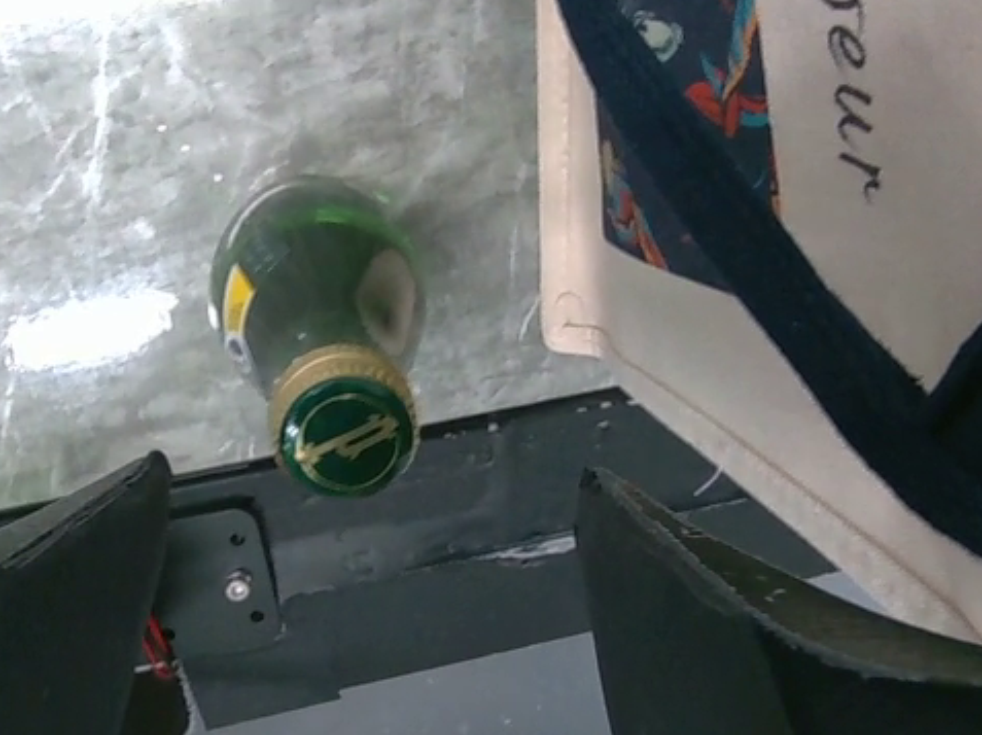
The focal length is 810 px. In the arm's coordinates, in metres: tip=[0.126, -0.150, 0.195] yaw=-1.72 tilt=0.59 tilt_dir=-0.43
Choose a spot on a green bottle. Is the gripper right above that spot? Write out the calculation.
Green bottle: pixel (316, 293)
Where the gripper would land: (370, 480)
Gap right in the picture ~ -0.006 m
Gap up in the picture ~ 0.026 m
Picture right, in the arm's axes = (cos(yaw), sin(yaw)) = (cos(-1.72), sin(-1.72)) = (-0.149, -0.989)
Picture up, in the arm's axes = (-sin(yaw), cos(yaw)) = (0.989, -0.149)
Move = gap right * picture right + gap up * picture up = -0.006 * (-0.149, -0.989) + 0.026 * (0.989, -0.149) = (0.027, 0.002) m
Target = tip + move = (0.126, -0.150) + (0.027, 0.002) = (0.153, -0.148) m
Length of the move = sqrt(0.027**2 + 0.002**2) = 0.027 m
Lined up (within 0.02 m)? 0.027 >= 0.02, so no
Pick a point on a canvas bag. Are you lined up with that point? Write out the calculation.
Canvas bag: pixel (896, 138)
Where the gripper would land: (370, 480)
Gap right in the picture ~ 0.089 m
Gap up in the picture ~ 0.061 m
Picture right, in the arm's axes = (cos(yaw), sin(yaw)) = (cos(-1.72), sin(-1.72)) = (-0.149, -0.989)
Picture up, in the arm's axes = (-sin(yaw), cos(yaw)) = (0.989, -0.149)
Move = gap right * picture right + gap up * picture up = 0.089 * (-0.149, -0.989) + 0.061 * (0.989, -0.149) = (0.047, -0.097) m
Target = tip + move = (0.126, -0.150) + (0.047, -0.097) = (0.173, -0.247) m
Length of the move = sqrt(0.047**2 + (-0.097)**2) = 0.108 m
Lined up (within 0.02 m)? 0.108 >= 0.02, so no
